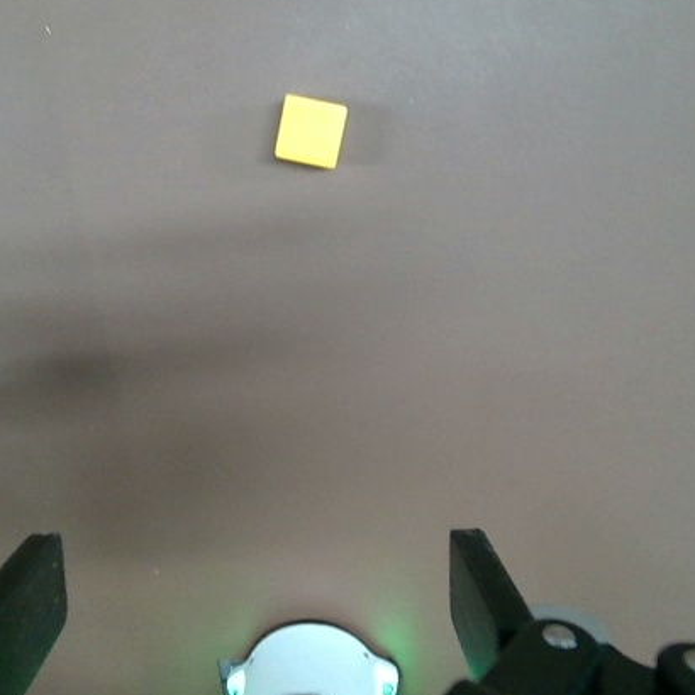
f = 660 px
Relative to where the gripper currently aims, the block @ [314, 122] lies 3 centimetres to the right and 16 centimetres up.
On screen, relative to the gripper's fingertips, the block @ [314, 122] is higher.
